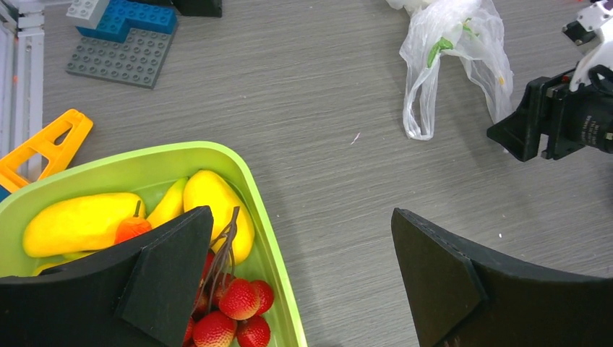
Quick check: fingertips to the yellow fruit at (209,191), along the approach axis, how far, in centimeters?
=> 13.4 cm
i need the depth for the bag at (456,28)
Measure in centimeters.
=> 42.9 cm
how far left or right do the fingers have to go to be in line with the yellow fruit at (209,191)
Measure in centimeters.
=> left: 10.8 cm
